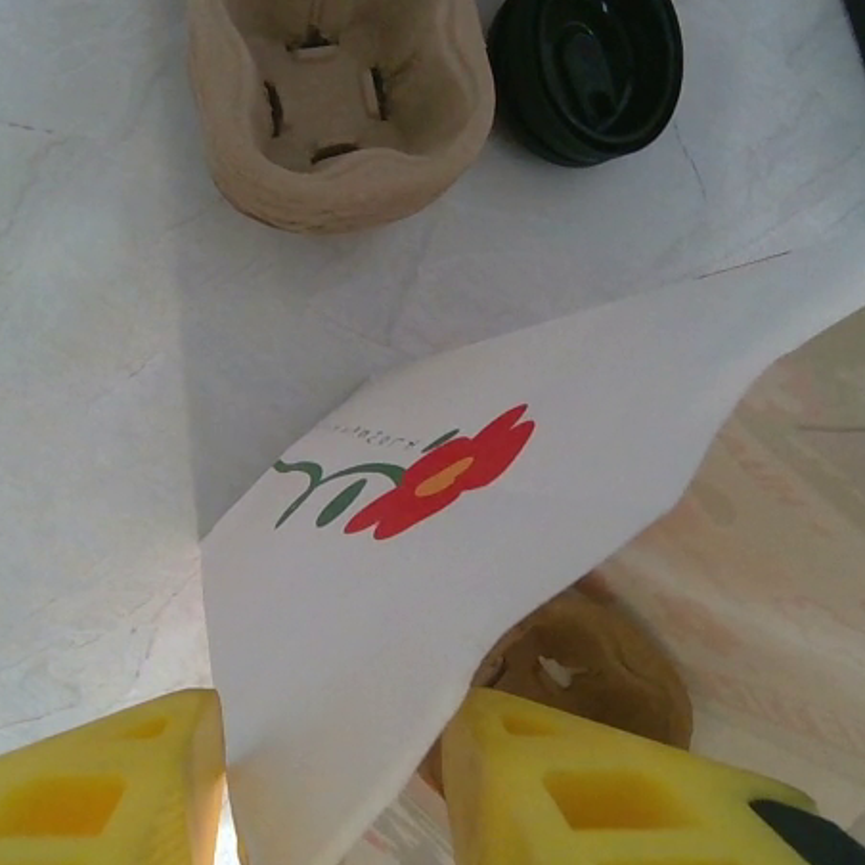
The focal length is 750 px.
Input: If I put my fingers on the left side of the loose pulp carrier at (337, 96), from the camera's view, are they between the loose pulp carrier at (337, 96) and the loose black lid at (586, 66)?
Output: no
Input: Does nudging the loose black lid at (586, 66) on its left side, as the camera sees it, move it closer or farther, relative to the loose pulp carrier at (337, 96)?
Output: farther
